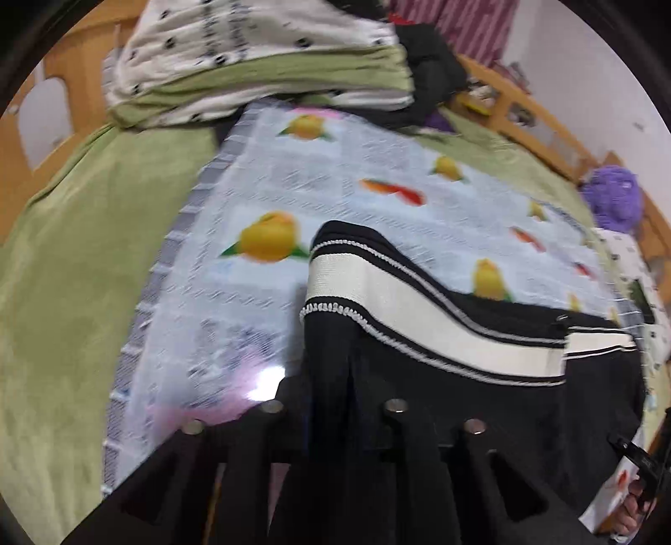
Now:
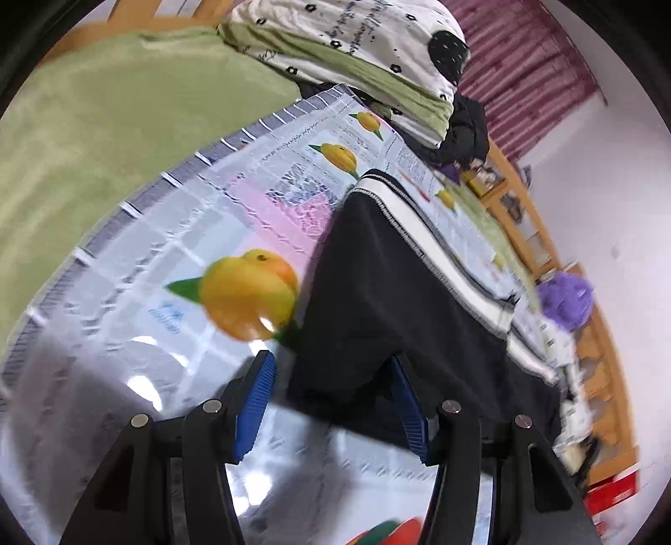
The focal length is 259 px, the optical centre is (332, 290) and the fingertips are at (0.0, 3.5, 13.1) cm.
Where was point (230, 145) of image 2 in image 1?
[133, 347]
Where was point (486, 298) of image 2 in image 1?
[526, 347]
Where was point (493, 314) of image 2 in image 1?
[540, 363]
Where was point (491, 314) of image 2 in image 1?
[537, 364]
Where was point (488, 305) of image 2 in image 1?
[532, 353]
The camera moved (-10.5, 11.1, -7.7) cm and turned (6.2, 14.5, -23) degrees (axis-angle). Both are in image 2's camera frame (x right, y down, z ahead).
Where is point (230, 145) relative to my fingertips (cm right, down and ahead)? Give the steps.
Same point in image 1: (133, 347)
Lens distortion: too large to triangulate
Estimated depth ≈ 17.7 cm
Right of the camera ≈ -8.4 cm
Down from the camera ≈ -12.0 cm
Offset = (right, down, depth) - fingertips = (-8.4, -12.0, 17.7) - (0.0, 3.5, 13.1) = (-8.4, -15.5, 4.6) cm
Would closing now pinch that exact spot? no
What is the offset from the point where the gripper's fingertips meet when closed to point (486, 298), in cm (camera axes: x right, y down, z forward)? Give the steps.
Same point in image 1: (526, 347)
Lens distortion: too large to triangulate
Estimated depth ≈ 27.4 cm
Right of the camera ≈ 18.8 cm
Down from the camera ≈ 1.0 cm
Offset = (right, down, depth) - fingertips = (18.8, 1.0, 27.4) - (0.0, 3.5, 13.1) = (18.8, -2.5, 14.3) cm
Would closing now pinch that exact spot? no
